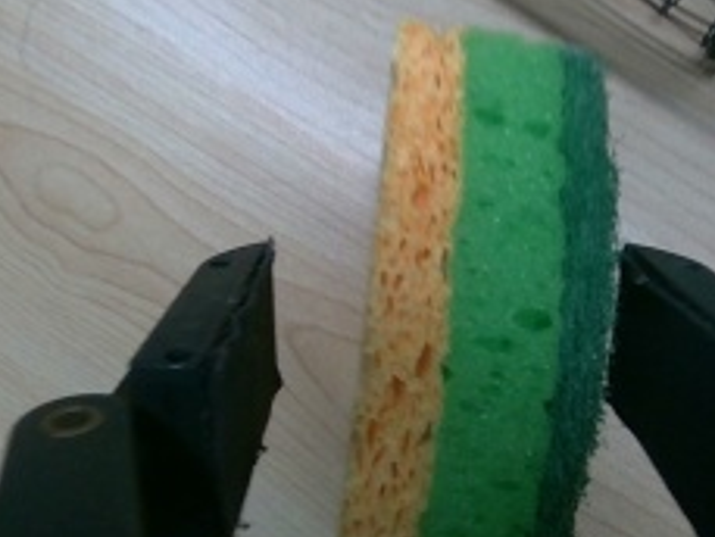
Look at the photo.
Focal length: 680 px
(1) Length of the straight line joining pixel (288, 4) and pixel (7, 73)?
(a) 7.8 centimetres
(b) 14.0 centimetres
Solution: (a) 7.8 centimetres
(2) How far does the camera sit from pixel (298, 466)?
(a) 17.5 centimetres
(b) 59.3 centimetres
(c) 32.2 centimetres
(d) 9.5 centimetres
Solution: (a) 17.5 centimetres
(3) What's the camera depth reading for pixel (29, 220)?
(a) 18.2 centimetres
(b) 9.4 centimetres
Solution: (a) 18.2 centimetres
(4) Find the depth of pixel (7, 73).
(a) 50.3 centimetres
(b) 18.4 centimetres
(c) 83.2 centimetres
(d) 30.4 centimetres
Solution: (b) 18.4 centimetres
(5) So how far is pixel (266, 67) from pixel (148, 73)?
(a) 6.4 centimetres
(b) 3.2 centimetres
Solution: (b) 3.2 centimetres
(6) Guess how far pixel (288, 4) is from the lens.
(a) 9.2 centimetres
(b) 18.0 centimetres
Solution: (b) 18.0 centimetres
